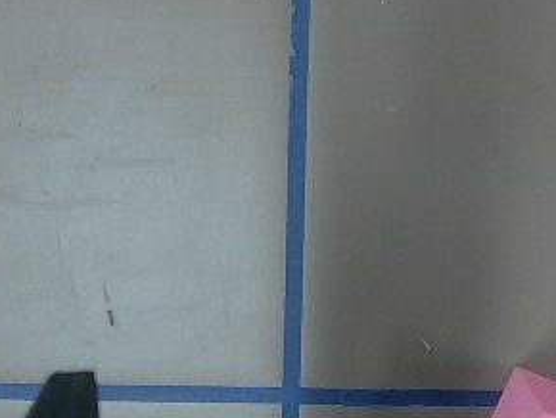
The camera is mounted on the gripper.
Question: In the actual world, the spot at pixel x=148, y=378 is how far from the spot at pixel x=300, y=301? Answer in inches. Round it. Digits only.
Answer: 4

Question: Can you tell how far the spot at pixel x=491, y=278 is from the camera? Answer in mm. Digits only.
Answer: 494

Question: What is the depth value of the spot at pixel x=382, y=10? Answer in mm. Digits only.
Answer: 467

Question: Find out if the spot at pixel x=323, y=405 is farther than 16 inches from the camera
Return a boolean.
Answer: true

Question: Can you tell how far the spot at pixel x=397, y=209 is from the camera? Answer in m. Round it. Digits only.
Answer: 0.49

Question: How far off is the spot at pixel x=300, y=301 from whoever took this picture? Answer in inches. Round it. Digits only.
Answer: 20

